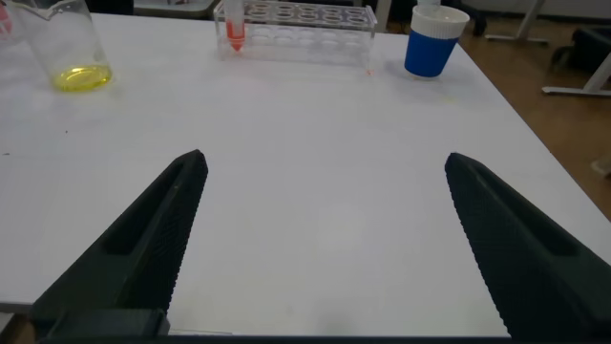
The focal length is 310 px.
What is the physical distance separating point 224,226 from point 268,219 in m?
0.039

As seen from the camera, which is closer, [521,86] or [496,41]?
[521,86]

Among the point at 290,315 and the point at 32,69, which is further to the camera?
the point at 32,69

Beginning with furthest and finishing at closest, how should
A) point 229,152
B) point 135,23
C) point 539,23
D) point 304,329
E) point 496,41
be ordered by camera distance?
point 539,23 → point 496,41 → point 135,23 → point 229,152 → point 304,329

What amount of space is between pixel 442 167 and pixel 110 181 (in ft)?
1.144

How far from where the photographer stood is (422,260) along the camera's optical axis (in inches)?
10.29

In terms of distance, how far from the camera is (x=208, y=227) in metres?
0.272

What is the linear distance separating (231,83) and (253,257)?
28.7 centimetres

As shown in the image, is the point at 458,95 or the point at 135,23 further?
the point at 135,23

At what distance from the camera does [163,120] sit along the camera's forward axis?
0.378 metres

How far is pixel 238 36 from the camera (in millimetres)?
484

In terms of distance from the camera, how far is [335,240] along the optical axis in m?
0.271

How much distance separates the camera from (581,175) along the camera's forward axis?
1451mm

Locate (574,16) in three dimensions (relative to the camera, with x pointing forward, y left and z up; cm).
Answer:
(321.6, -284.2, 166.1)

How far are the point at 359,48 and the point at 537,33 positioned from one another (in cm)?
339.6

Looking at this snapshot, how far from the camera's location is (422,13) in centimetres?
45.4

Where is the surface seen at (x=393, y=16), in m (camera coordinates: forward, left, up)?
(2.910, -0.858, 1.498)

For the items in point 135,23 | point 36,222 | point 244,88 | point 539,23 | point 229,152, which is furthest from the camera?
point 539,23

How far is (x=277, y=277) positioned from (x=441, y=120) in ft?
1.004

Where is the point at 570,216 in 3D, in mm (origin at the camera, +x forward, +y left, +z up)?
(305, -266, -41)

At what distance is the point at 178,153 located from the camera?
0.337 meters

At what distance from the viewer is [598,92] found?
1986 mm

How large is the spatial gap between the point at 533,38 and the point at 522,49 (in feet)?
1.036
